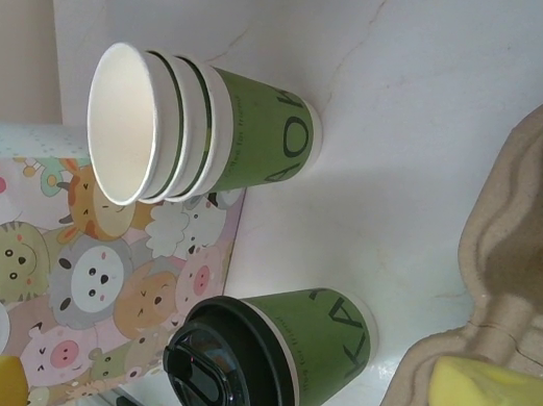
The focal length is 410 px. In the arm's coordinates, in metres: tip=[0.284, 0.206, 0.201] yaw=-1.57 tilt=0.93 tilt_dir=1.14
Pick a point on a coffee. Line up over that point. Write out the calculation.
Coffee: pixel (271, 372)
Where the gripper would land: (462, 285)
Offset right in the picture ≈ -0.064 m
Offset up in the picture ≈ -0.048 m
Picture right, in the arm's axes = (cos(yaw), sin(yaw)) = (cos(-1.57), sin(-1.57)) = (0.001, -1.000)
Picture up, in the arm's axes = (-sin(yaw), cos(yaw)) = (1.000, 0.001)
Move = offset right × picture right + offset up × picture up = -0.064 × (0.001, -1.000) + (-0.048) × (1.000, 0.001) = (-0.048, 0.064) m
Target = tip + move = (0.284, 0.206) + (-0.048, 0.064) = (0.236, 0.270) m
Distance to move = √((-0.048)² + 0.064²) = 0.080 m
Lined up already (within 0.02 m)? 0.080 ≥ 0.02, so no
